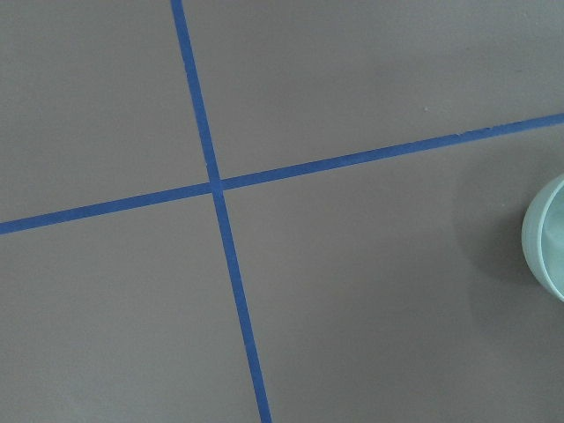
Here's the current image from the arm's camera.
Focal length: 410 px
The spot at pixel x=306, y=157 lies at roughly 376 mm from the camera.
In camera coordinates, the spot at pixel x=507, y=173 has a depth of 389 mm.
In the real scene, the spot at pixel x=507, y=173 and the spot at pixel x=145, y=296 are separated by 357 mm, point to point.
Taking depth into account, the spot at pixel x=306, y=157 and the spot at pixel x=435, y=155 are 122 mm apart.
In camera coordinates, the spot at pixel x=145, y=296 has a depth of 374 mm.
The spot at pixel x=152, y=249 appears at a camera distance of 372 mm.
